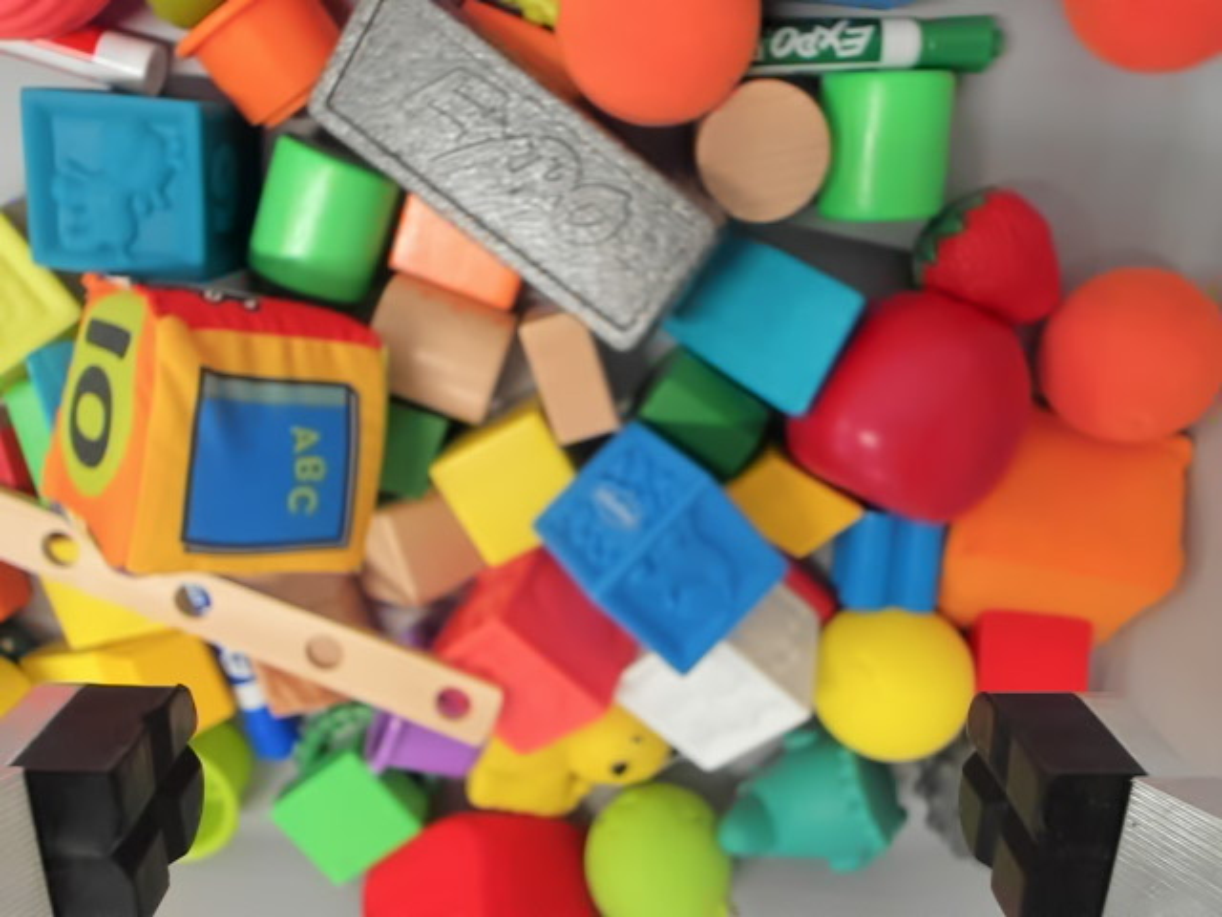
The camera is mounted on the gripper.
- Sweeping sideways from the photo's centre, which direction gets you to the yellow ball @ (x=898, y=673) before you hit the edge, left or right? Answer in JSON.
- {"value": "right"}
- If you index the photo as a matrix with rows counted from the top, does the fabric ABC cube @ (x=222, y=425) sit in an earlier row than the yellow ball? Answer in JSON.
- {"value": "yes"}
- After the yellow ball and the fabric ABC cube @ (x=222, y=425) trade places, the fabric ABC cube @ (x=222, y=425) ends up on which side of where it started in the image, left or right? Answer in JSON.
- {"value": "right"}
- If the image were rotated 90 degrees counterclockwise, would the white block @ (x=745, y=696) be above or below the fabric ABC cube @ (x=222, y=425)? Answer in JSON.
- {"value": "above"}
